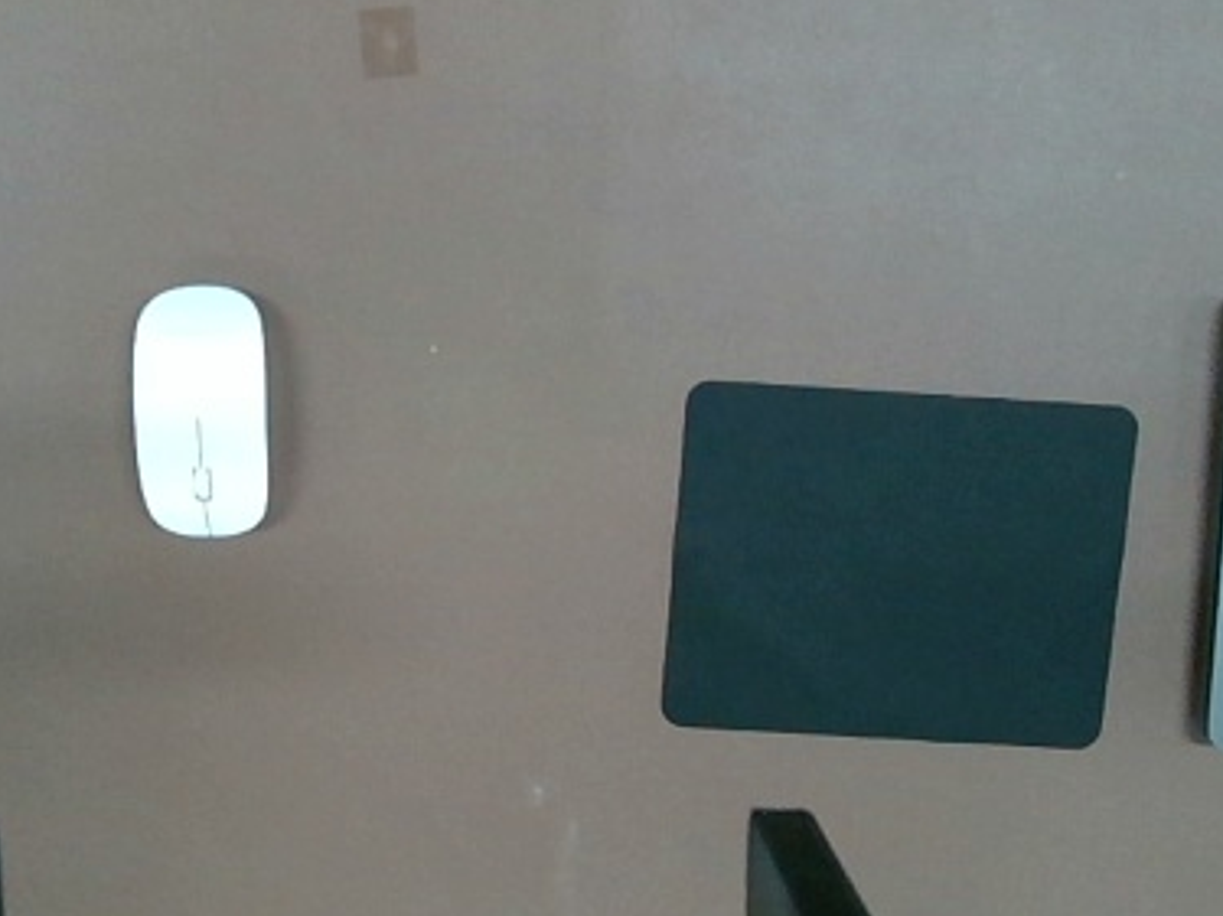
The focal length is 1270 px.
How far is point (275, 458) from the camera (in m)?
0.572
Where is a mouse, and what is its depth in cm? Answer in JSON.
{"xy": [200, 353], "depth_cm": 55.4}
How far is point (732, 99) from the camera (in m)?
0.552
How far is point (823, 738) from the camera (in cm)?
59.0
